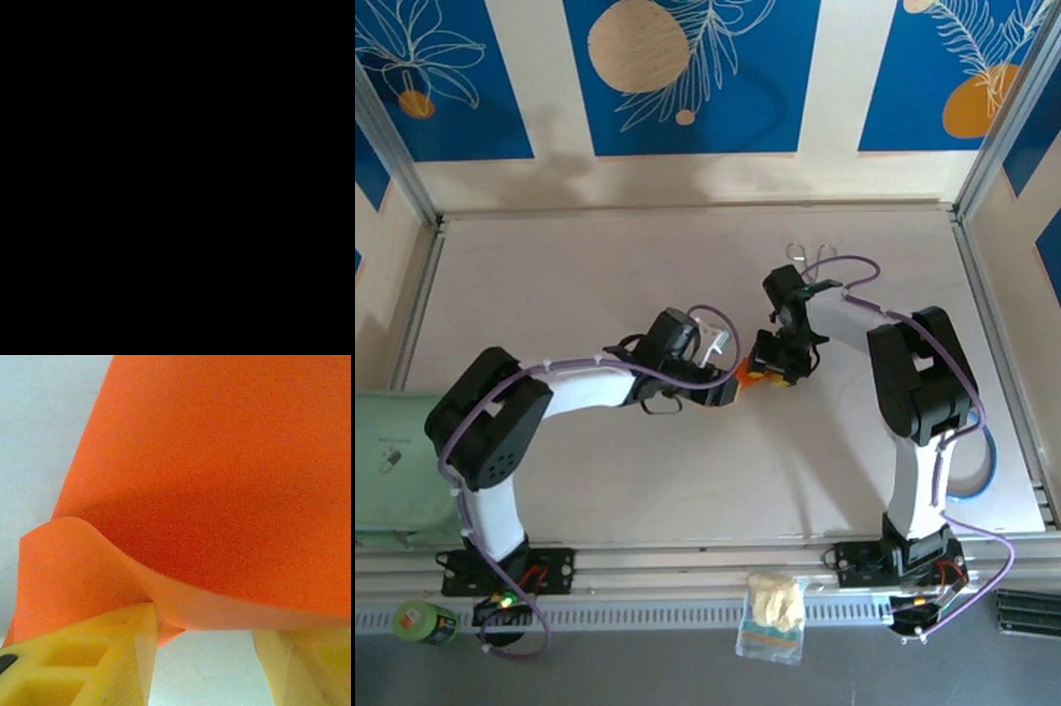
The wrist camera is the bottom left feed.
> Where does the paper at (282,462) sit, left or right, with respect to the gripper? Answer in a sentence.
To reach the paper at (282,462), the hand has to go right.
